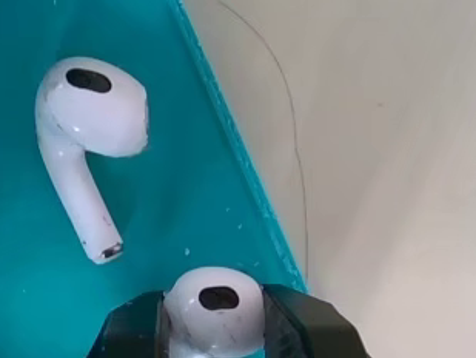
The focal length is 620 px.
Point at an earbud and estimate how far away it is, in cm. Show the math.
Location: (93, 111)
Edge pixels: (91, 59), (91, 258)
Apparent size = 258 − 59 = 199 px
True size ≈ 3.6 cm
Depth = focal length × true size / apparent size = 620 × 3.6 / 199 = 11.2 cm
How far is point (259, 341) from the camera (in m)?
0.102
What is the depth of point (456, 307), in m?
0.133
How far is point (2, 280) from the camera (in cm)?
12.5
